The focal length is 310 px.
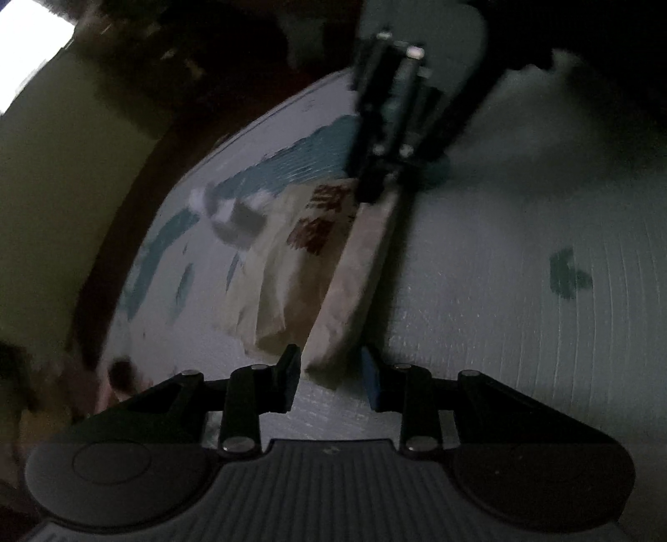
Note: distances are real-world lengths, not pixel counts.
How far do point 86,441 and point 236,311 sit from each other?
176 mm

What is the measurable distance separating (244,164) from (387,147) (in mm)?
349

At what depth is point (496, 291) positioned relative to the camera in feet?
0.452

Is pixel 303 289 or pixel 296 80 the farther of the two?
pixel 296 80

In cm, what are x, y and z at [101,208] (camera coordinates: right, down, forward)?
(-114.0, -34.6, 121.4)

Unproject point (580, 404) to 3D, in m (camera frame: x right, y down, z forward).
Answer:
(0.103, 0.052, 0.089)

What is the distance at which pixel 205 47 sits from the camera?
91.2 cm

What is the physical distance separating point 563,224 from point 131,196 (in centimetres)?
167.0

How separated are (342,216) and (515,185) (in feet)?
0.389

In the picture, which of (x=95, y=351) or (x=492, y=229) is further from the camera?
(x=95, y=351)

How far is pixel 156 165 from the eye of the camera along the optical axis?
1.387 meters

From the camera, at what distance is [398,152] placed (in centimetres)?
16.2

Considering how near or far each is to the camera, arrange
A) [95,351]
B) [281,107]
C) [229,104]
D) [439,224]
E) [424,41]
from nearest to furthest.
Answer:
[424,41], [439,224], [281,107], [95,351], [229,104]

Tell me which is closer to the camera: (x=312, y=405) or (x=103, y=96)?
(x=312, y=405)

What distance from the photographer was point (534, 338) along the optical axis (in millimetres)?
116

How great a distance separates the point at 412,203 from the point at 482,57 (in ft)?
0.382

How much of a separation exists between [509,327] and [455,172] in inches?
4.27

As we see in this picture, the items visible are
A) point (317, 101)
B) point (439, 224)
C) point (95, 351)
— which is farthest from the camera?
point (95, 351)

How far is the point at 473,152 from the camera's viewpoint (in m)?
0.181

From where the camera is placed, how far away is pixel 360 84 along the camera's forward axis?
0.587 ft

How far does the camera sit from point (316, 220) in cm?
21.9

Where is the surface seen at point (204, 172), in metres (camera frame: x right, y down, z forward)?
(-0.273, -0.227, 0.610)

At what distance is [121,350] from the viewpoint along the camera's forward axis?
519mm
